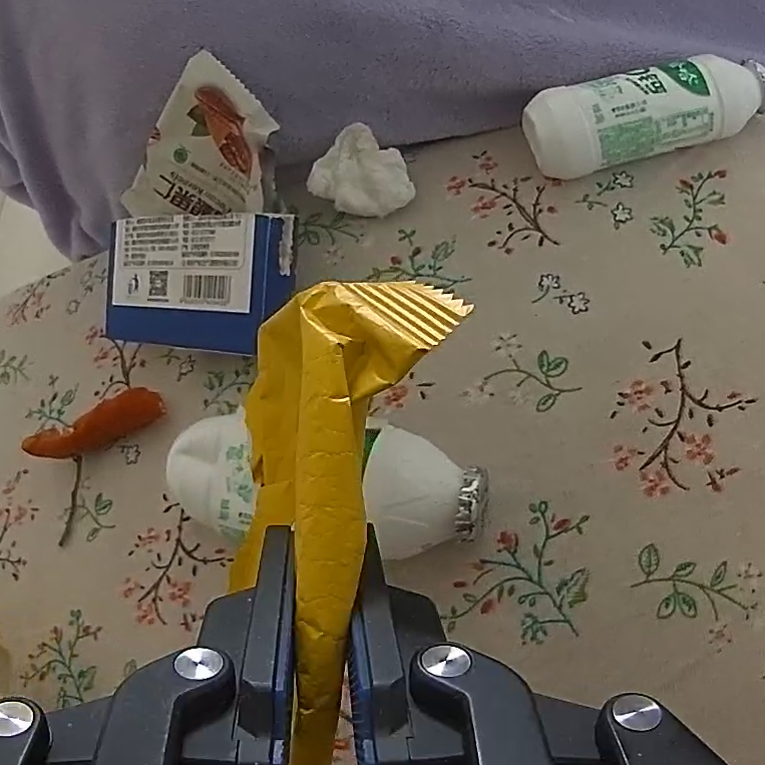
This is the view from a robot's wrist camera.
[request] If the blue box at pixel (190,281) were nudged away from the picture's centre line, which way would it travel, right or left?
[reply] Left
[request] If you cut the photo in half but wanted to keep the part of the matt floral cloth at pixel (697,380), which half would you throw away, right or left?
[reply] Left
